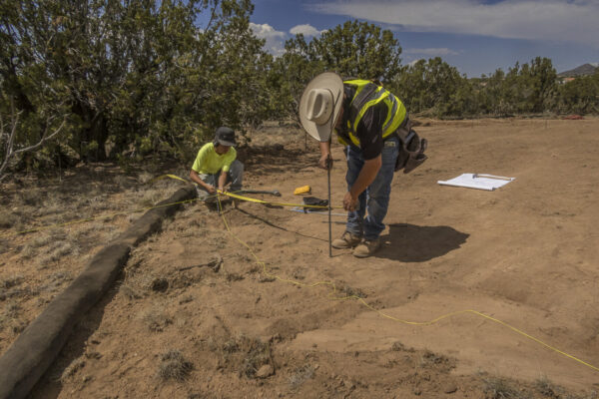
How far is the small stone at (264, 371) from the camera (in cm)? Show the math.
Edges: (255, 371), (274, 371)
True span ≈ 10.8 cm
Span in pixels = 274 - 255 = 19 px
Focal length ≈ 360 px
Distance = focal length × true span / span in pixels = 360 × 10.8 / 19 = 204.6 cm
